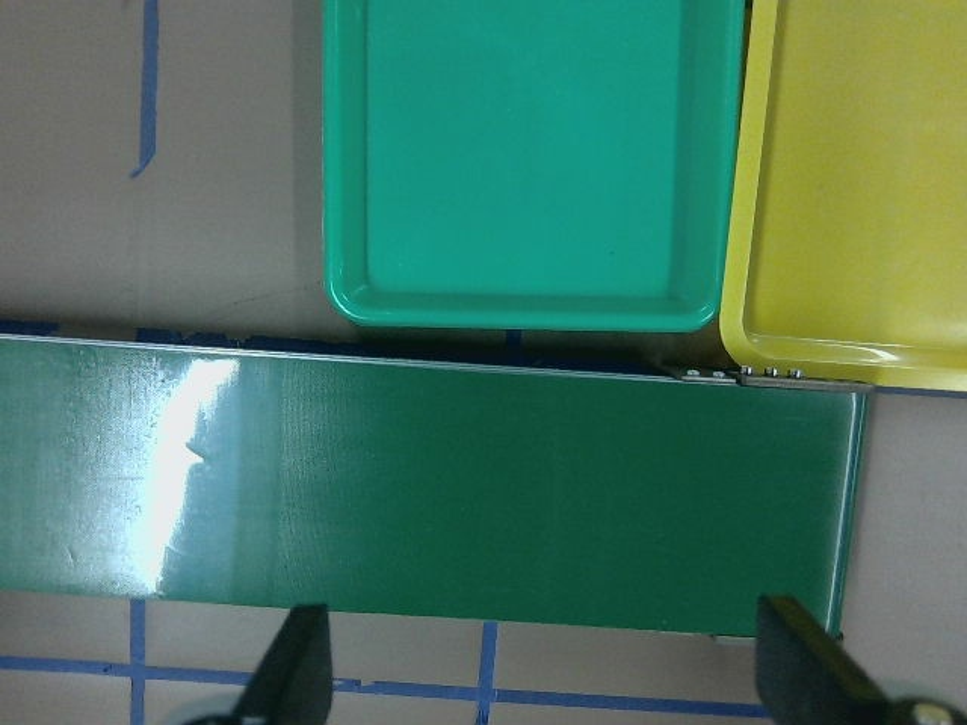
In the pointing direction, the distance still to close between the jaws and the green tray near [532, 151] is 31.1 centimeters.
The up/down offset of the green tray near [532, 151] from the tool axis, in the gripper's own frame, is 16.0 centimeters up.
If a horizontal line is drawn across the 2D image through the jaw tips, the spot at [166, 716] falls below it.
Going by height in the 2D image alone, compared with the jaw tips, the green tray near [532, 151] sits higher.
